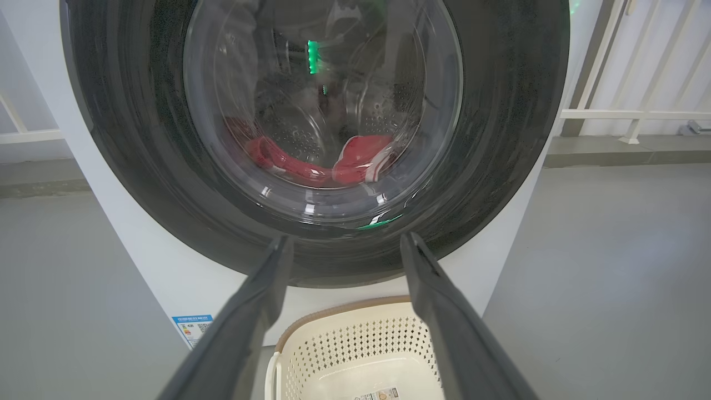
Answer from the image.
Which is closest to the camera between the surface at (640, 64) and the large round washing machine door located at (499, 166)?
the large round washing machine door located at (499, 166)

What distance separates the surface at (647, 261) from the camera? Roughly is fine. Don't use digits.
sixty-seven centimetres

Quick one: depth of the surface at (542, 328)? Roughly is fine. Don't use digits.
fifty-three centimetres

